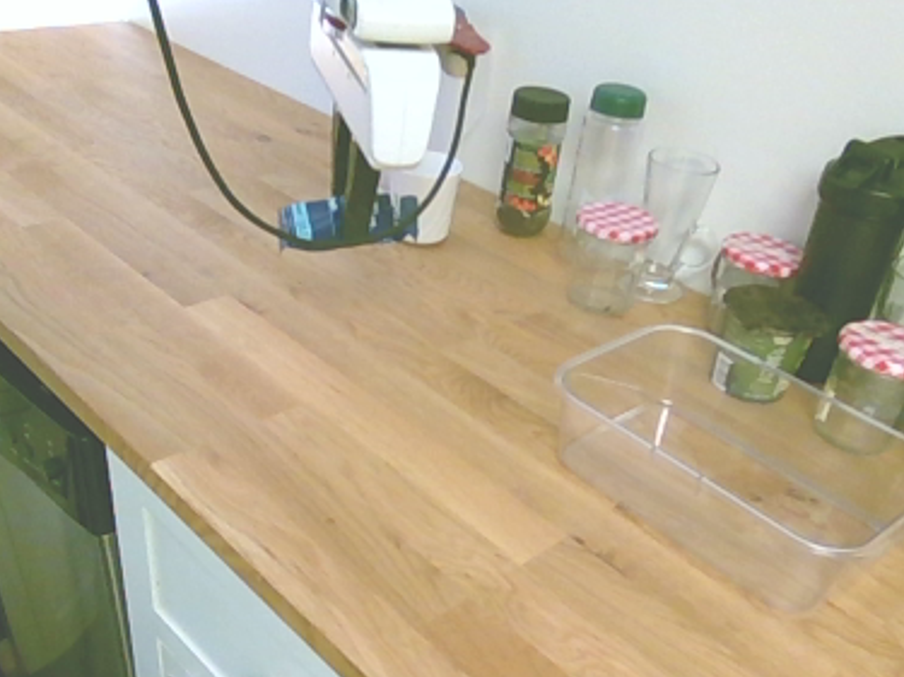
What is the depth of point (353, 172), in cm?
69.5
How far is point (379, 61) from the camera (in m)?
0.58
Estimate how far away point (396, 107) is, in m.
0.60
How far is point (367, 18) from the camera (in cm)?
56.8
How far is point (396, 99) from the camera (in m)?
0.60
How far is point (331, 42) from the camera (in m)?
0.69
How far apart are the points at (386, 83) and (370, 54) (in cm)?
1.9
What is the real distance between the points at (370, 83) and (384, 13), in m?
0.04
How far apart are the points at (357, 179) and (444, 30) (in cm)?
14.3
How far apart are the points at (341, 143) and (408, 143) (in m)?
0.12
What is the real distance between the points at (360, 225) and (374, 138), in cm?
13.3
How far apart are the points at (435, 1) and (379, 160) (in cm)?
10.1
